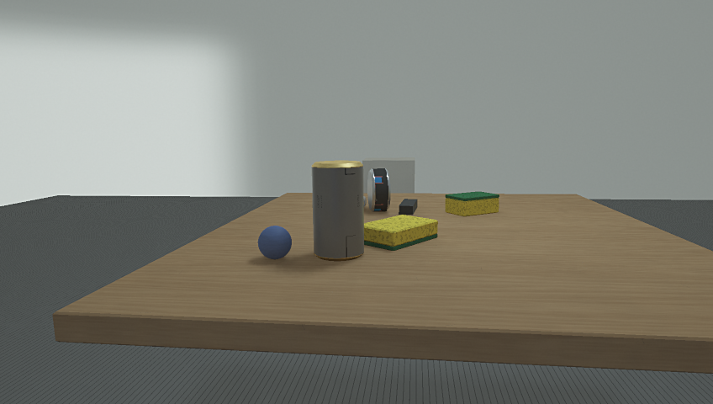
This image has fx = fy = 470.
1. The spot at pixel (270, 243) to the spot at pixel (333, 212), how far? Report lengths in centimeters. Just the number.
9
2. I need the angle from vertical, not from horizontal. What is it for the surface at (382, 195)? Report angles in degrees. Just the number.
7
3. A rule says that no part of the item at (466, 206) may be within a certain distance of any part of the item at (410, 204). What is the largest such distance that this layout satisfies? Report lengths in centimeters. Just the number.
6
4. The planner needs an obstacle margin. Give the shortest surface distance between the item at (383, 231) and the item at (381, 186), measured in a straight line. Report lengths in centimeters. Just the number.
14
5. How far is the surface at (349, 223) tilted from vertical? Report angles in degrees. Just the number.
0
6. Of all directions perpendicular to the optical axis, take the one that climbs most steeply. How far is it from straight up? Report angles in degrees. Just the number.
9
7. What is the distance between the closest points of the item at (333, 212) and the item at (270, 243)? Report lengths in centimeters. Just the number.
3
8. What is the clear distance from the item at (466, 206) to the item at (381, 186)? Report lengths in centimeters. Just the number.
11
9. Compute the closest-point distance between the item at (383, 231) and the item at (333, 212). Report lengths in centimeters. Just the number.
3
